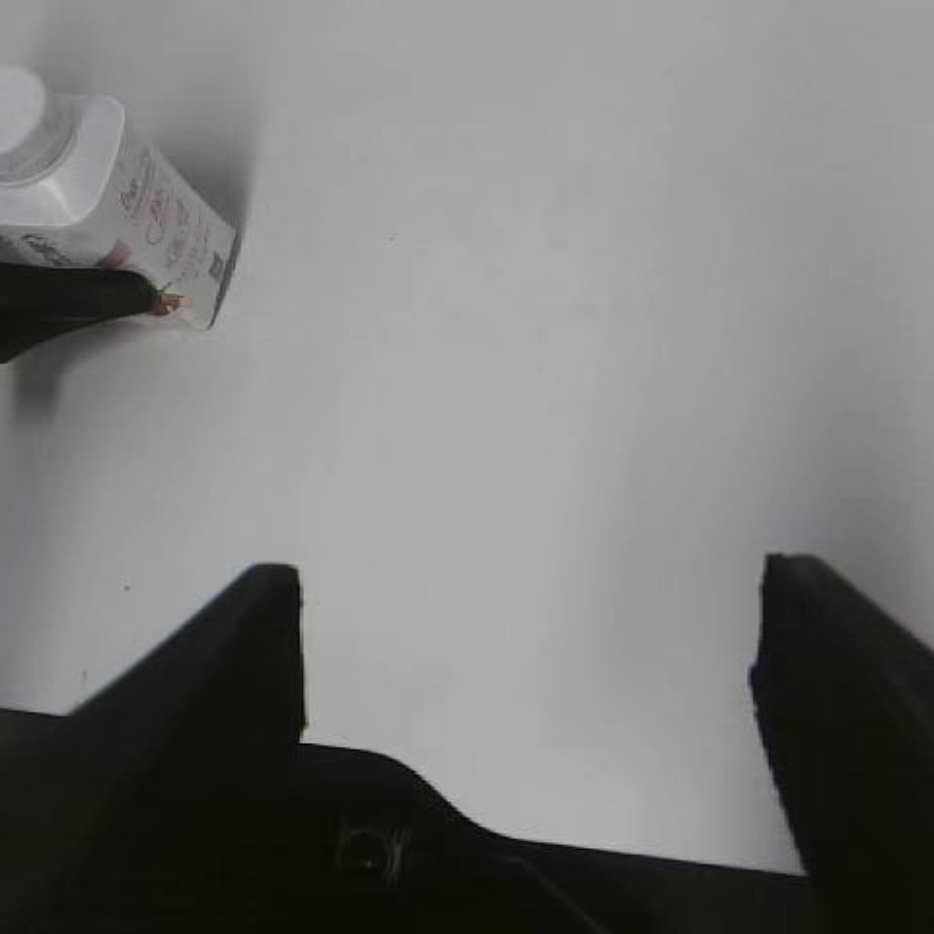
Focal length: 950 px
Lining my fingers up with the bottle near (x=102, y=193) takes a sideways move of 16 cm to the left.
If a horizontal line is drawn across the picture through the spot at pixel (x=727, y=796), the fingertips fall above it.
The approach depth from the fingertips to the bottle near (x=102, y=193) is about 27 cm.
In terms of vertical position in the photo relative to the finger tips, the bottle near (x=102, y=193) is further up.
